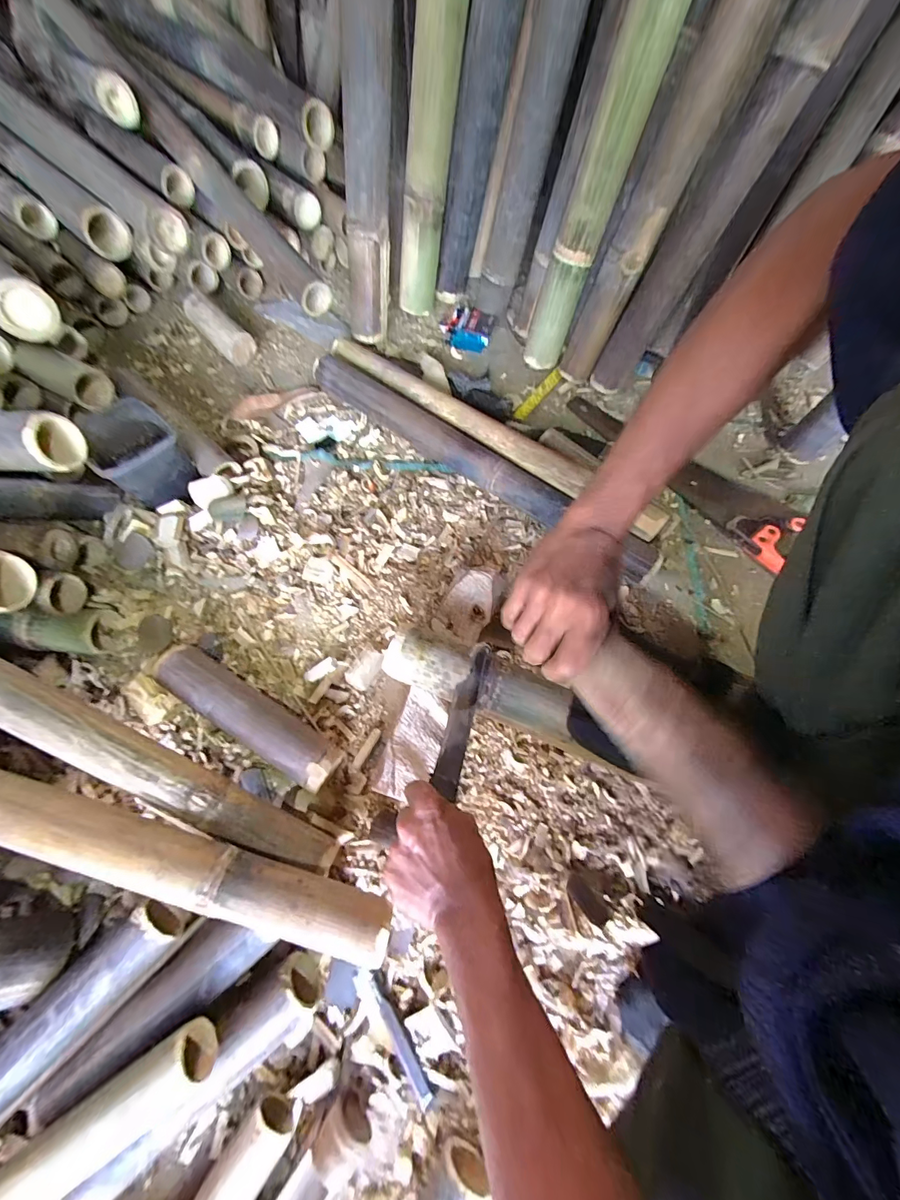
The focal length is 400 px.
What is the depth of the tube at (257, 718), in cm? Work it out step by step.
Endpoints: (163, 653), (330, 775)
Actual size ≈ 26.8 cm
Size in the image = √((330 − 163)² + (775 − 653)²) = 207 px
Distance from the camera = focal length × actual size ÷ size in the image = 400 × 26.8 ÷ 207 = 51.8 cm
